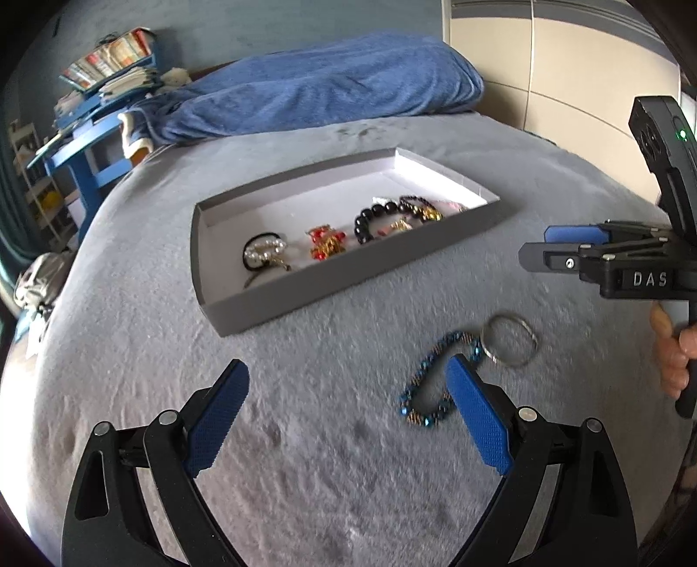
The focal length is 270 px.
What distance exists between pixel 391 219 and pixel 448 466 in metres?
0.233

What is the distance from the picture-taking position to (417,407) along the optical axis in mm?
141

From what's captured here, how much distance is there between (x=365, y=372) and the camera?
0.160 meters

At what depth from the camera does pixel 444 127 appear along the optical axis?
651 mm

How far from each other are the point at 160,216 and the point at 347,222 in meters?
0.307

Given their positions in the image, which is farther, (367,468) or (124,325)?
(124,325)

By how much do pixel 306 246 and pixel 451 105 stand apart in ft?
3.158

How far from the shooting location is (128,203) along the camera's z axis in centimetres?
37.8

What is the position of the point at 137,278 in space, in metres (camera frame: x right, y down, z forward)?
(-0.238, -0.011, 0.233)

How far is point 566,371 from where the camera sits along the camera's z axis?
5.42 inches

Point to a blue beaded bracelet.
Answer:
[429, 377]

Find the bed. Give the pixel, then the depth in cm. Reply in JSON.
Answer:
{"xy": [304, 479], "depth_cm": 11.3}

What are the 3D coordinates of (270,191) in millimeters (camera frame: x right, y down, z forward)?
(-99, -122, 312)

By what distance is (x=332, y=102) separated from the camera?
2.485 feet

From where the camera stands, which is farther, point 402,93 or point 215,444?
point 402,93

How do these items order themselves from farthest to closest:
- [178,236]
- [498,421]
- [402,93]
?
[402,93] → [178,236] → [498,421]

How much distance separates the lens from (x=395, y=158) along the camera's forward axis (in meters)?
0.365

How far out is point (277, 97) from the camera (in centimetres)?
72.3

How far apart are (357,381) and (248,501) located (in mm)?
98
